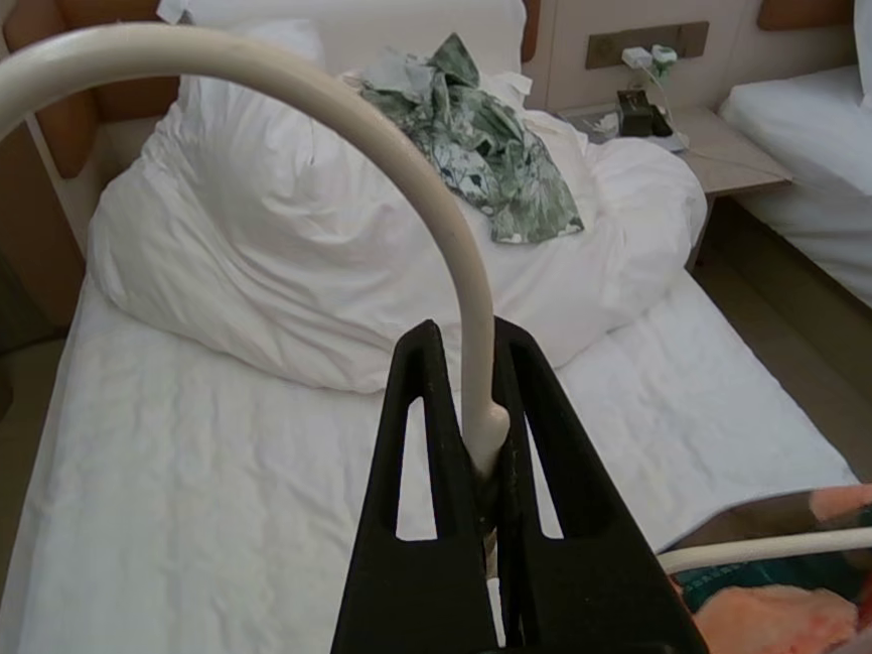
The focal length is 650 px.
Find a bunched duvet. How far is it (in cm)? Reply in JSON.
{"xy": [286, 253], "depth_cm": 100.5}
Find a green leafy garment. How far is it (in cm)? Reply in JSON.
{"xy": [482, 141], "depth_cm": 96.5}
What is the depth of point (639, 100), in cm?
187.4
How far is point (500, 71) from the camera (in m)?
1.649
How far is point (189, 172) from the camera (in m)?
1.091
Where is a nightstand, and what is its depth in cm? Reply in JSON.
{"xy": [727, 157], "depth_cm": 174.6}
